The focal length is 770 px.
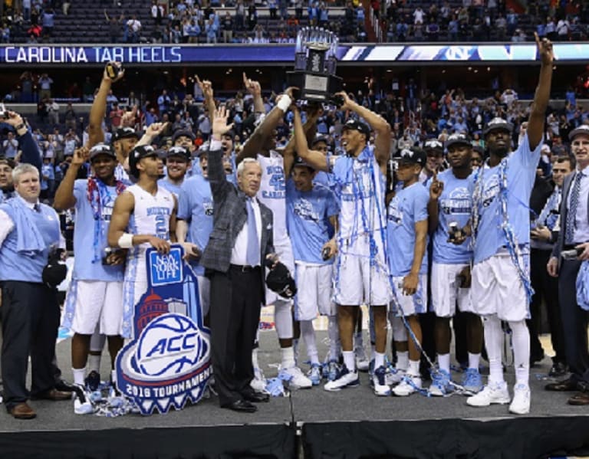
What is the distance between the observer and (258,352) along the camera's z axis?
7.77 metres

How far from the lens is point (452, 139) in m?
5.99

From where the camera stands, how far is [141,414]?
217 inches

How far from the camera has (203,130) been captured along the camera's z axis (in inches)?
861

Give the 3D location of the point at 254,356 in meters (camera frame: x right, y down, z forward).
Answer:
(-0.33, 1.04, 6.24)

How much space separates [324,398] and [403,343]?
0.85 metres

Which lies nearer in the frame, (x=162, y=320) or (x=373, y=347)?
(x=162, y=320)

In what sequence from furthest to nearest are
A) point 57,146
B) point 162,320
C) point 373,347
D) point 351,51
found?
point 351,51
point 57,146
point 373,347
point 162,320

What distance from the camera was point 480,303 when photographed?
557cm

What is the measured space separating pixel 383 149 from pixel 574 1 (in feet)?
87.8

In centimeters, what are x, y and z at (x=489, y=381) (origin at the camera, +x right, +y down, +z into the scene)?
(144, 113, 566)

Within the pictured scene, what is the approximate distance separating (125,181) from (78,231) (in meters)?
0.56

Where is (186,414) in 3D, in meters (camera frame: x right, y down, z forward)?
(-0.77, 1.32, 5.46)

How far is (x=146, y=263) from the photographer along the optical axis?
571 cm

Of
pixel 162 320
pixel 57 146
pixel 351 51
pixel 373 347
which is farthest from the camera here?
pixel 351 51

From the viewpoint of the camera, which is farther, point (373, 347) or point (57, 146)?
point (57, 146)

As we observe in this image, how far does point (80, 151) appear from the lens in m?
5.57

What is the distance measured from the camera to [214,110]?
583cm

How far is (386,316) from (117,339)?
211cm

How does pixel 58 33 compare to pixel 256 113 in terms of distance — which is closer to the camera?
pixel 256 113

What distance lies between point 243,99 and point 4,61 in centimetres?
910

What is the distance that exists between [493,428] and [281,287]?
176cm

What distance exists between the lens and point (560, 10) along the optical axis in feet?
92.9
